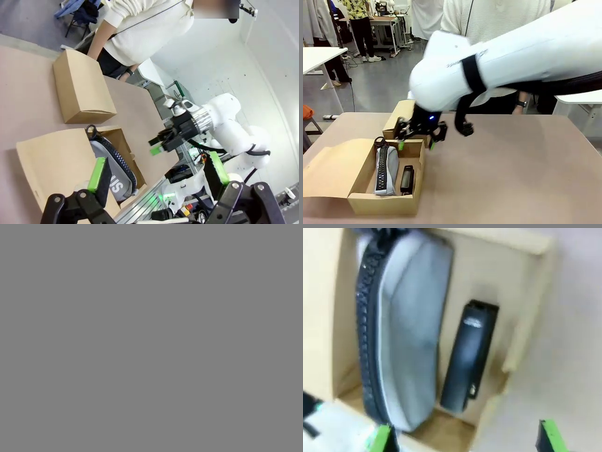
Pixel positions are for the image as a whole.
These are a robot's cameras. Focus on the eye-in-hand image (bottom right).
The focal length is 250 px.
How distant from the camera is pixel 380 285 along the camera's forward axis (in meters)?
0.192

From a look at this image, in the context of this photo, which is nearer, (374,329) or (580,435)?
(374,329)

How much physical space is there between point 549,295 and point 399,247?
0.495ft

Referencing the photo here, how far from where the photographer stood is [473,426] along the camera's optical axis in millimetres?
317

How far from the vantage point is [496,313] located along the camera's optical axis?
251 millimetres

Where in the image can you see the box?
(537, 308)

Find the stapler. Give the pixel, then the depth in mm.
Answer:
(467, 357), 237 mm

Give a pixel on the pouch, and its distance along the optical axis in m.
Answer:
(405,350), 0.241 m

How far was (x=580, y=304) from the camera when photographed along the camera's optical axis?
23.1cm

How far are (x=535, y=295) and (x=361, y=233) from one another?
15.8 cm

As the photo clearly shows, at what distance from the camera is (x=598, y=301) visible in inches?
8.75

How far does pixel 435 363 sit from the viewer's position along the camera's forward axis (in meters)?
0.300

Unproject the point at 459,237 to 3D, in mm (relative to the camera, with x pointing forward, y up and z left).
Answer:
(254, 109, -7)

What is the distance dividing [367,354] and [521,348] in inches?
5.02

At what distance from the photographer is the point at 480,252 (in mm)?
251

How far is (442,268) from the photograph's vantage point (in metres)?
0.247

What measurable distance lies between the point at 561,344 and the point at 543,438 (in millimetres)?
155

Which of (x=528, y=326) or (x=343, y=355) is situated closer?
(x=528, y=326)

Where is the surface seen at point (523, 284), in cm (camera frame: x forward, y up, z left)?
(24.4, 5.7, -7.1)

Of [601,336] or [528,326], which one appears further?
[601,336]
